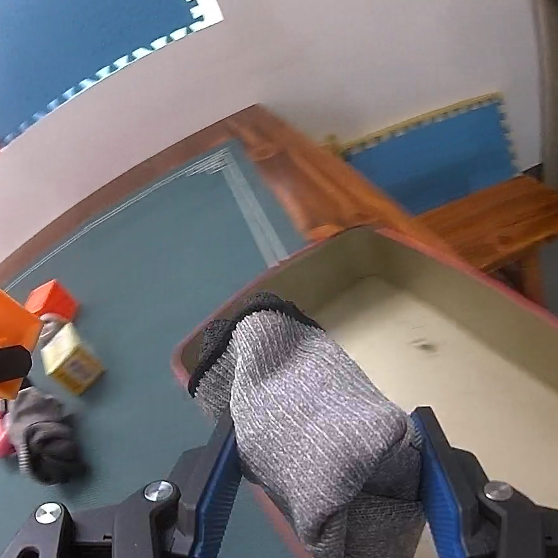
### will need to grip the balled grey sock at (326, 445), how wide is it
4.0cm

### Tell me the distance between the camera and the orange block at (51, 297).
39.7cm

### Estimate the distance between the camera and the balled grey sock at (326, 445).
8.9cm

